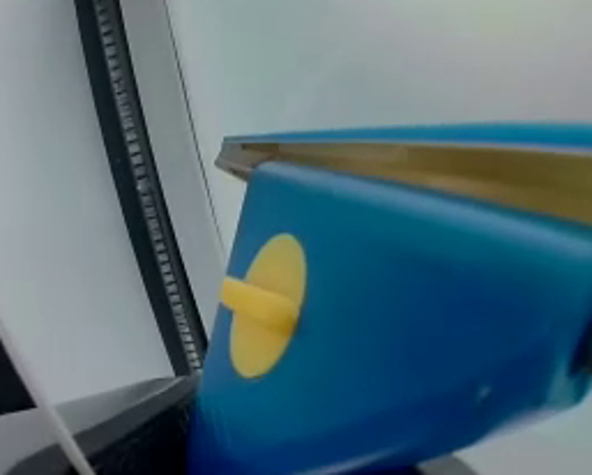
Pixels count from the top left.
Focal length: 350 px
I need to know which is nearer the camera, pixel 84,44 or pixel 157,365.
pixel 84,44
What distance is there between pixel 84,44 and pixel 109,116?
95 mm
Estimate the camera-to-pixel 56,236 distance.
403 mm
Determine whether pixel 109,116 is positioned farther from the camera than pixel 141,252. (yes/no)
no
